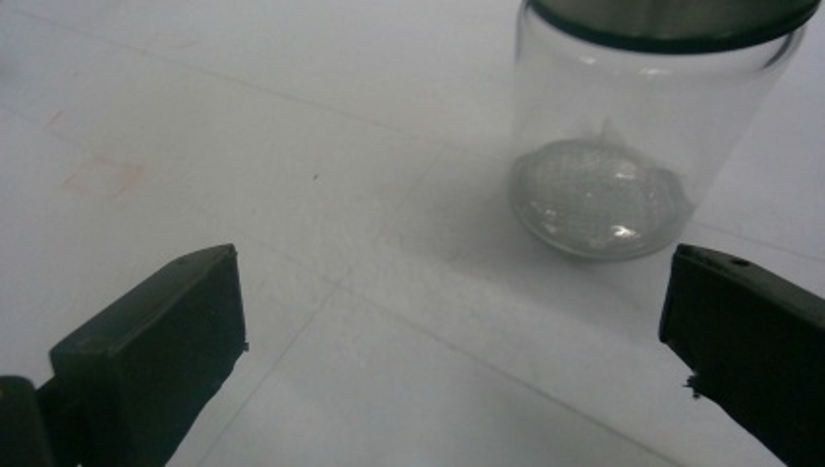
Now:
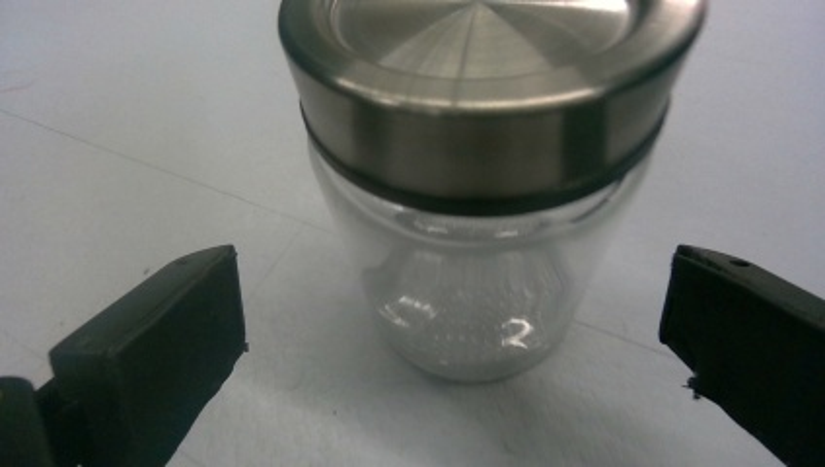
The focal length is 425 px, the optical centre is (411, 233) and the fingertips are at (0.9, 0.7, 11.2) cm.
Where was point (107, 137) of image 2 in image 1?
[266, 81]
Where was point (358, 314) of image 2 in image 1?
[501, 211]
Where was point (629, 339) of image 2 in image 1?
[743, 236]
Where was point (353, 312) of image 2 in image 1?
[496, 209]
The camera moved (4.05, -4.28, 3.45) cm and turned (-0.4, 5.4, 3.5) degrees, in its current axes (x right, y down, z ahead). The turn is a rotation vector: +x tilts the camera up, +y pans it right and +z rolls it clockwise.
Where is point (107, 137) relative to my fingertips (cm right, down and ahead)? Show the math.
In image 1: (266, 81)
Lens distortion: small
With the camera's turn undone = (266, 81) rotated by (0.4, -5.4, -3.5) degrees = (210, 82)
Disparity in x = 210 - 107 = 103 px
Pixels from centre = 210 - 411 = -201 px
Depth = (focal length * move right - pixels from centre * move ahead) / disparity = (425 * 4.05 - (-201) * 3.45) / 103 = (1721.25 - (-693.45)) / 103 = 2414.7 / 103 = 23.4 cm
Right of the camera: about -16.9 cm
Down from the camera: about -5.3 cm
From the fingertips = (right, down, depth) - fingertips = (-16.9, -5.3, 23.4) - (0.9, 0.7, 11.2) = (-17.8, -6.0, 12.2) cm
Would the fingertips close on that exact spot? no
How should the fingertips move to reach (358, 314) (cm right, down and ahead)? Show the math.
In image 1: (501, 211)
Lens distortion: small
With the camera's turn undone = (501, 211) rotated by (0.4, -5.4, -3.5) degrees = (458, 204)
Disparity in y = 204 - 314 = -110 px
Pixels from centre = 204 - 233 = -29 px
Depth = (focal length * move down - pixels from centre * move ahead) / disparity = (425 * (-4.28) - (-29) * 3.45) / (-110) = (-1819 - (-100.05)) / (-110) = -1718.95 / (-110) = 15.6 cm
Right of the camera = (x - centre x) * depth / focal length = (358 - 411) * 15.6 / 425 = -1.9 cm
Down from the camera = (y - centre y) * depth / focal length = (314 - 233) * 15.6 / 425 = 3.0 cm
From the fingertips = (right, down, depth) - fingertips = (-1.9, 3.0, 15.6) - (0.9, 0.7, 11.2) = (-2.8, 2.3, 4.4) cm
Would the fingertips close on that exact spot? no
